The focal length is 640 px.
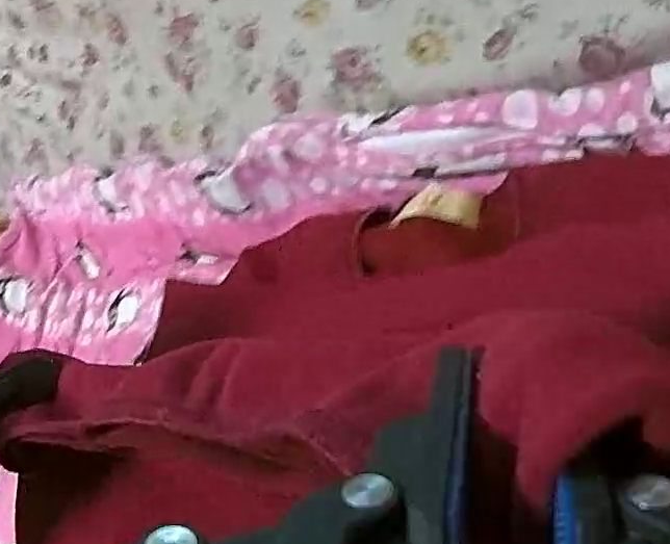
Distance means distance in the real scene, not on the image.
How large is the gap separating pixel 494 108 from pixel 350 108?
0.349 feet

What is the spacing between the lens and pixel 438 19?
1.084ft

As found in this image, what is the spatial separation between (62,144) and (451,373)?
68.3 centimetres

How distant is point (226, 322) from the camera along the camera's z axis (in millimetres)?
373

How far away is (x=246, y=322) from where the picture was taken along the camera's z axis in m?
0.364

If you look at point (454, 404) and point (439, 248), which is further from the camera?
point (439, 248)

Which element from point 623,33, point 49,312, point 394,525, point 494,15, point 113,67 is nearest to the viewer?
point 394,525

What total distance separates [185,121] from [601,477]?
1.572 feet

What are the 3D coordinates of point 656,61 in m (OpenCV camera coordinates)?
(0.146, -0.097, 0.256)

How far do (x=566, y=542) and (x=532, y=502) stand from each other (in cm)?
1.6

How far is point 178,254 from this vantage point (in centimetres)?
55.8

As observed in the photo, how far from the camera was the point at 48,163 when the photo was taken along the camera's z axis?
2.318 feet

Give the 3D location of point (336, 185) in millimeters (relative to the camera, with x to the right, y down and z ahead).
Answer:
(1, -53, 397)

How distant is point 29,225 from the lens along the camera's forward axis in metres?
0.718

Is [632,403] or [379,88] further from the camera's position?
[379,88]

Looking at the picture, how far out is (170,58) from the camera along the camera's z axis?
508 millimetres

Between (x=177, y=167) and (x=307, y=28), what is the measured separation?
0.153 meters

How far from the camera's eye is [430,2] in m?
0.333

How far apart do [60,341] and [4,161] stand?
34.4cm

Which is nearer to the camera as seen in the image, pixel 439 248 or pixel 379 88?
pixel 439 248

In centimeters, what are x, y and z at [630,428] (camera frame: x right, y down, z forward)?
(4.5, 2.6, 9.1)

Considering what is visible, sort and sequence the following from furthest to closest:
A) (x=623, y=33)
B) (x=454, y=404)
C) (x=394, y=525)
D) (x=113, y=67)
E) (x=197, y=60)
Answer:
(x=113, y=67)
(x=197, y=60)
(x=623, y=33)
(x=454, y=404)
(x=394, y=525)

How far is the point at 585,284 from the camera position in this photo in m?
0.220
